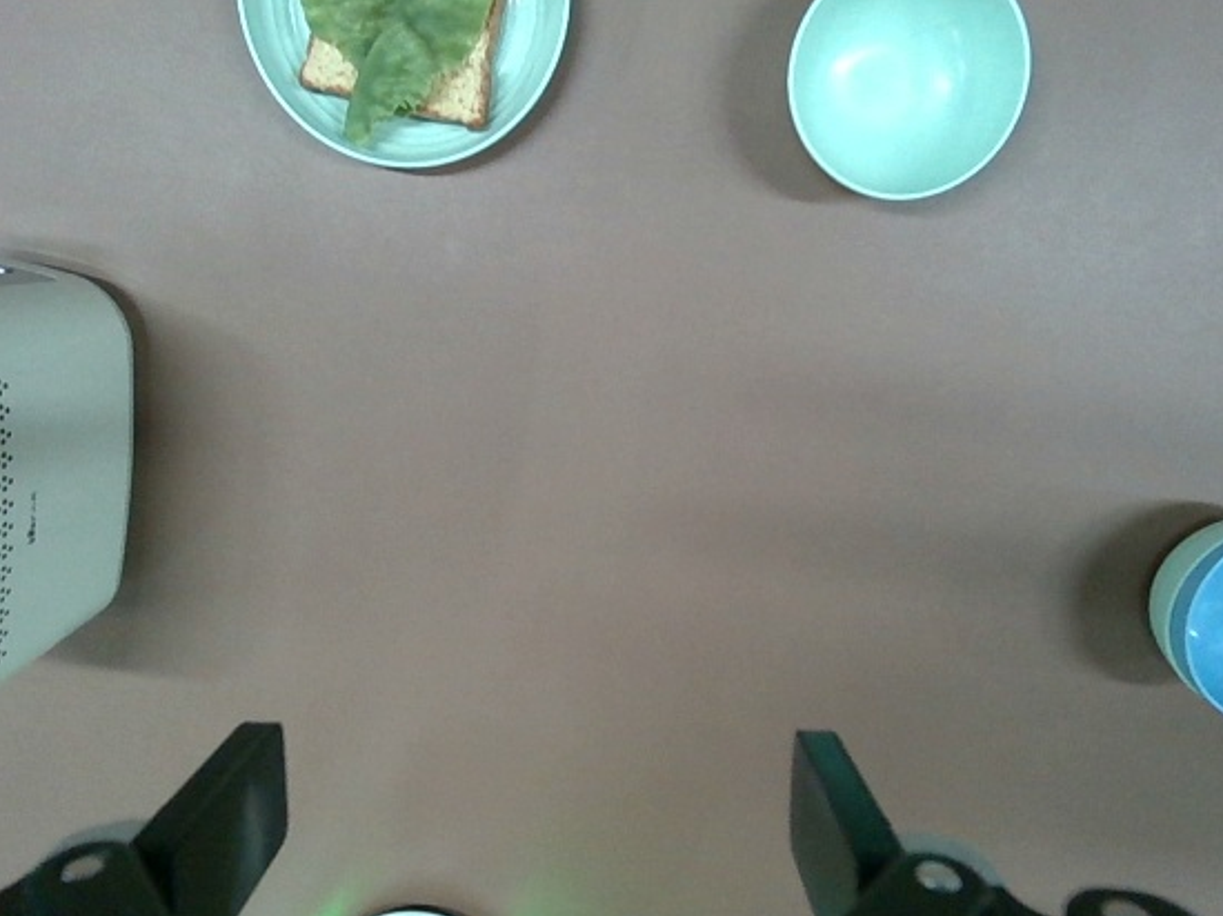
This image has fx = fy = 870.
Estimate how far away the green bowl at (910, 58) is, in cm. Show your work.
True span ≈ 13.5 cm
Edges: (788, 72), (1028, 72)
Span in pixels = 1028 − 788 = 240 px
Distance from the camera = focal length × true span / span in pixels = 870 × 13.5 / 240 = 48.9 cm
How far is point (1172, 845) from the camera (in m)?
0.65
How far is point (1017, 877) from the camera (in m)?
0.66
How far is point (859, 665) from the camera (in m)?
0.62
